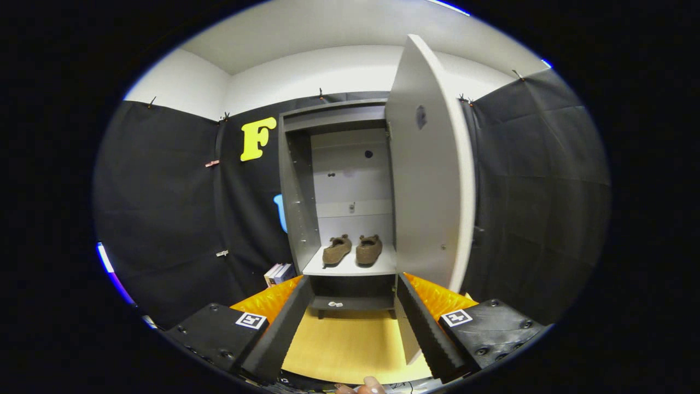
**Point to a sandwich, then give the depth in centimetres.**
I can't see the sandwich here.

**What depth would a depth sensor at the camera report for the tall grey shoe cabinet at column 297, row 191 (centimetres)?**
Its depth is about 62.2 centimeters.

